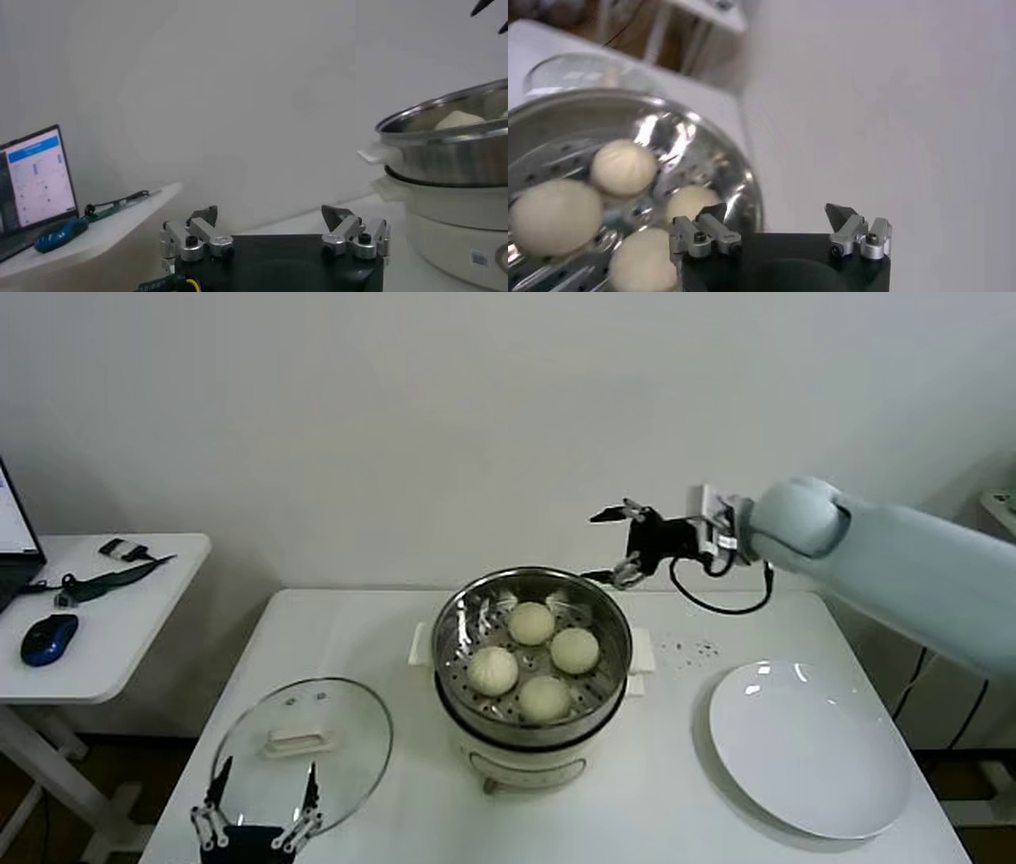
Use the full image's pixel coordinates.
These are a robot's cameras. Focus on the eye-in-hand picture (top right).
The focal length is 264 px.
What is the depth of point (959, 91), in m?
0.349
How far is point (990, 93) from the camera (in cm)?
32.1
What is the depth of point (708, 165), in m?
0.412
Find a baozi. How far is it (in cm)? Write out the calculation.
Location: (624, 167)
Endpoints: (611, 194), (635, 143)
Apparent span = sqrt((635 - 611)**2 + (194 - 143)**2) = 56 px
Physical span ~ 7.2 cm
Depth = focal length * physical span / apparent span = 264 * 7.2 / 56 = 33.9 cm
